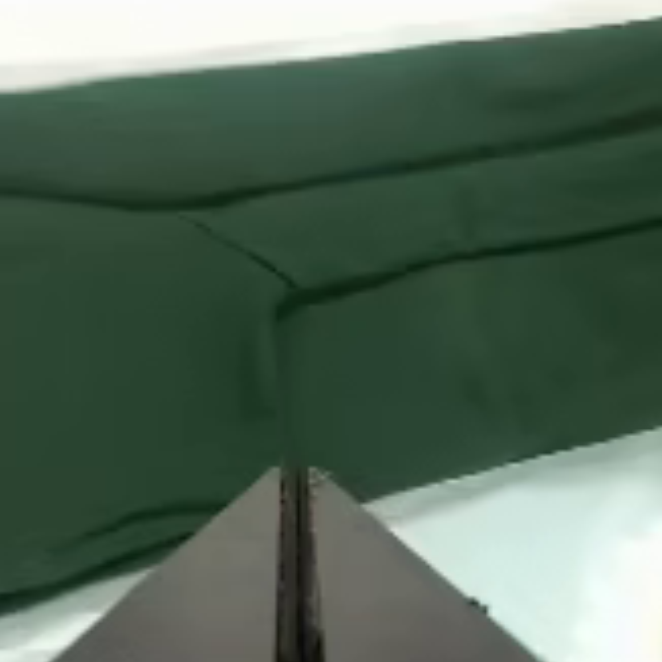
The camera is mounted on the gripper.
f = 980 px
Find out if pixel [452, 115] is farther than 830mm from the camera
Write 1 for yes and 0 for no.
0
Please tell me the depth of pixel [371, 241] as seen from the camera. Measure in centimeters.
about 38.4cm
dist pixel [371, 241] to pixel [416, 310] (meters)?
about 0.033m
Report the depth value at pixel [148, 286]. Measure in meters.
about 0.357m
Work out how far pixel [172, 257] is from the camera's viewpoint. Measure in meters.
about 0.360m
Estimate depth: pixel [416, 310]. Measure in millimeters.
about 391mm
